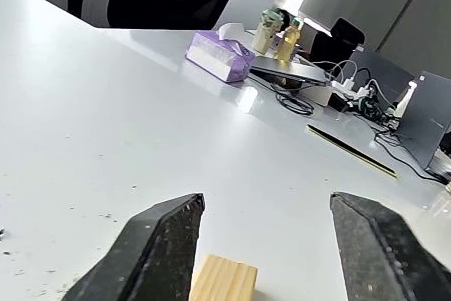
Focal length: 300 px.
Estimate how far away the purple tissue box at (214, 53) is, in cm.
59.0
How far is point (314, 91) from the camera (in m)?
0.880
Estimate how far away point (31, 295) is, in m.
0.141
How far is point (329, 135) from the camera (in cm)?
65.0
